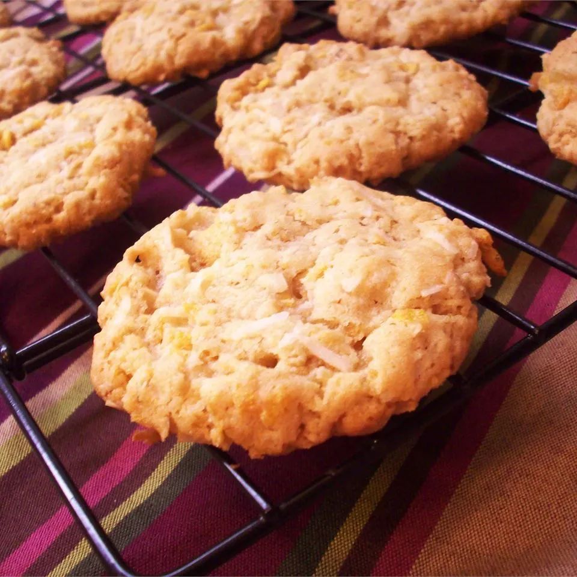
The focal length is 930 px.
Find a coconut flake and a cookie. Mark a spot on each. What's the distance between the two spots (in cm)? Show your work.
Coconut flake: at (259, 324), depth ≈ 16.3 cm
Cookie: at (290, 316), depth ≈ 16.4 cm
Gap in the image plane ≈ 0.5 cm
Depth gap = 16.4 − 16.3 = 0.1 cm
Total distance = √(gap in the image plane² + depth gap²) = √(0.5² + 0.1²) = 0.5 cm
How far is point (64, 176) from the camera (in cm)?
21.5
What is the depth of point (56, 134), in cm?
23.3
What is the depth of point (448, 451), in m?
0.17
